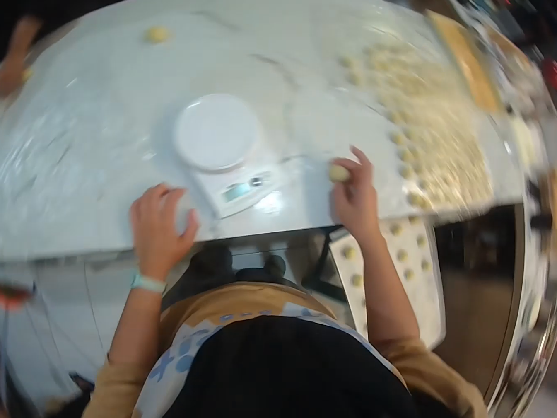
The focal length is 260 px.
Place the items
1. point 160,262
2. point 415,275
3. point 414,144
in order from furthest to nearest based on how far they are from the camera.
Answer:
point 415,275
point 414,144
point 160,262

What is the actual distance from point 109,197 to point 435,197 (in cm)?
61.6

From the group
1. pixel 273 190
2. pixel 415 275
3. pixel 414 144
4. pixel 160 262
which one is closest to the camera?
pixel 160 262

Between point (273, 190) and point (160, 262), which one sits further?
point (273, 190)

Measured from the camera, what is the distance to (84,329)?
968 mm

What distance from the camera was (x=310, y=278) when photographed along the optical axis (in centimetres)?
121.5

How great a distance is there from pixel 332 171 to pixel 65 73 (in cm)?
58.1

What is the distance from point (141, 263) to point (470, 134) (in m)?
0.754

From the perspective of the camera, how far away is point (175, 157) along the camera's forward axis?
0.380 meters

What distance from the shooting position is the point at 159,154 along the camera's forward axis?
380 mm

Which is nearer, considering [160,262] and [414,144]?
[160,262]

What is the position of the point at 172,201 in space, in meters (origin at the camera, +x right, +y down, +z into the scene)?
(-0.161, -0.012, 0.365)

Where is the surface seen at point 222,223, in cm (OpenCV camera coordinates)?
(-8.7, 2.2, 39.5)

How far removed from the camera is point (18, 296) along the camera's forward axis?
0.846m

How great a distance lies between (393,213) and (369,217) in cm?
11.8

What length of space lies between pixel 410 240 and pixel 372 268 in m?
0.502

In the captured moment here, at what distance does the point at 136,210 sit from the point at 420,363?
17.36 inches

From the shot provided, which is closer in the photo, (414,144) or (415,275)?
(414,144)

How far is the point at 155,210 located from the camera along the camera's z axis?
346 millimetres

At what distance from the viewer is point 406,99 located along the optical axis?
458 mm

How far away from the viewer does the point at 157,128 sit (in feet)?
1.255

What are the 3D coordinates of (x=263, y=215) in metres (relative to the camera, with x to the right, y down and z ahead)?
(-0.023, 0.011, 0.408)

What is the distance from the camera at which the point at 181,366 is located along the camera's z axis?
0.599 feet
